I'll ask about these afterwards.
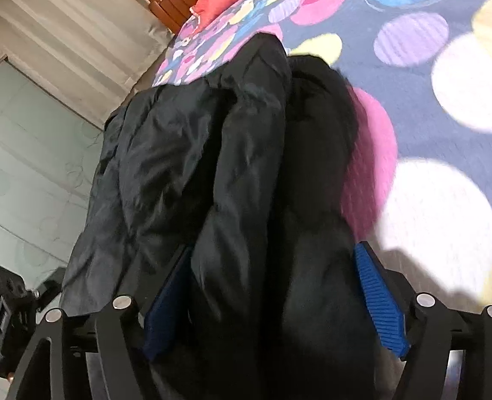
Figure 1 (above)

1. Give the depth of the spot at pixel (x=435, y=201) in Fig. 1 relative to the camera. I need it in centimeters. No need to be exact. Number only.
11
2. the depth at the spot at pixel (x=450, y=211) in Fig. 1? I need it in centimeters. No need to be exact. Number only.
10
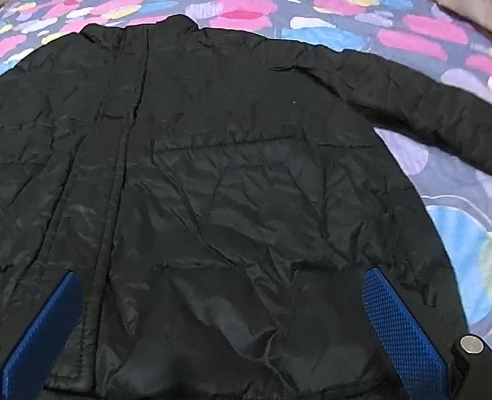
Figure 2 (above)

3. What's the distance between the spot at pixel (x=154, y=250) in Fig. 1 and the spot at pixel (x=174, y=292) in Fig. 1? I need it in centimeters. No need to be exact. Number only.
4
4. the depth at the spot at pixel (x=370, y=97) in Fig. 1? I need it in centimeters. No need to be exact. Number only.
17
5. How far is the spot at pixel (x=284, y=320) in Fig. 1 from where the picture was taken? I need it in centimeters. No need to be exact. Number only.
10
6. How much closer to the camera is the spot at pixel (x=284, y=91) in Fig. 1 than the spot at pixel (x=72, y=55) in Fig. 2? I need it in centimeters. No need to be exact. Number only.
30
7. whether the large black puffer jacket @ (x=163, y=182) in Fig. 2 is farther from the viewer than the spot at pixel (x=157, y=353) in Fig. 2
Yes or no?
Yes
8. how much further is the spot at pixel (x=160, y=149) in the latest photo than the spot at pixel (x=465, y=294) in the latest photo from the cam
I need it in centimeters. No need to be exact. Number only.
7
